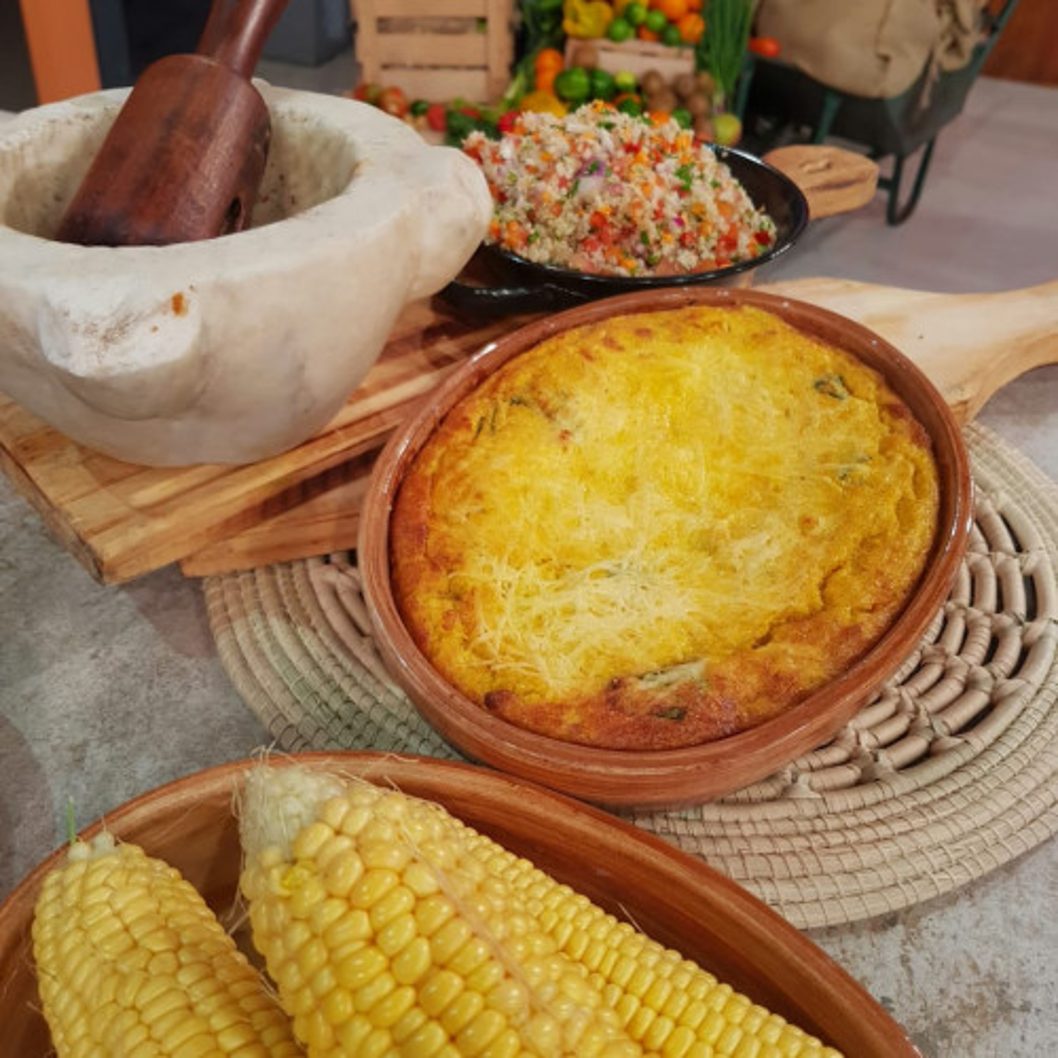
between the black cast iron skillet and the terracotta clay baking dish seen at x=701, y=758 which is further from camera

The black cast iron skillet

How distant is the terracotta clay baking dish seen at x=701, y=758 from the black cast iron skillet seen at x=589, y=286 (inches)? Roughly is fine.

Around 13 in

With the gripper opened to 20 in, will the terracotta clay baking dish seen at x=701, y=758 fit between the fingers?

Yes

